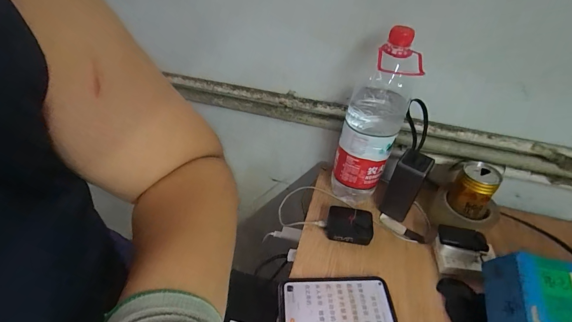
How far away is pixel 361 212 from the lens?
55.8 centimetres

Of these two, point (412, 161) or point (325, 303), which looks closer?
point (325, 303)

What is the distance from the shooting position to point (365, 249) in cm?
53.6

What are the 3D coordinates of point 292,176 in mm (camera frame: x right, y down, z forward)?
(15, 39, 770)

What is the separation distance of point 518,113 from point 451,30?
0.272 meters

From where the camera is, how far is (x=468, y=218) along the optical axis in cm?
53.4

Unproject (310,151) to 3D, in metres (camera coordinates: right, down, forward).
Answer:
(0.054, -0.020, 0.681)

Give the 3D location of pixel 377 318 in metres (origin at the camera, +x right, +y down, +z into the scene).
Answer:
(0.128, 0.222, 0.439)

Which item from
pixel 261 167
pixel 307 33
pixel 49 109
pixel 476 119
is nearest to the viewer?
pixel 49 109

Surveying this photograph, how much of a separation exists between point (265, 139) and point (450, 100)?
383 mm

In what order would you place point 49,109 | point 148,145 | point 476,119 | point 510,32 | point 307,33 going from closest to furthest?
point 49,109, point 148,145, point 510,32, point 307,33, point 476,119

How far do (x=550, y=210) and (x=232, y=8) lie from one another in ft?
2.398

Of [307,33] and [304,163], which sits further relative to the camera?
[304,163]

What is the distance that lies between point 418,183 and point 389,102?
243 mm

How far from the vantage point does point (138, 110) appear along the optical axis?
0.240 m

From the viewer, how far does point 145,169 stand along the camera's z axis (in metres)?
0.255

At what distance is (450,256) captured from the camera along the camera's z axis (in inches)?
19.89

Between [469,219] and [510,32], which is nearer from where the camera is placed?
[510,32]

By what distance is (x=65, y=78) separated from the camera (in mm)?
199

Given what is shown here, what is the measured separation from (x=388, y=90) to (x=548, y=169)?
0.321 m

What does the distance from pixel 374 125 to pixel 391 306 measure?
0.285m

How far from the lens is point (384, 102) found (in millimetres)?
500

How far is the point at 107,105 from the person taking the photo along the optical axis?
22.1cm
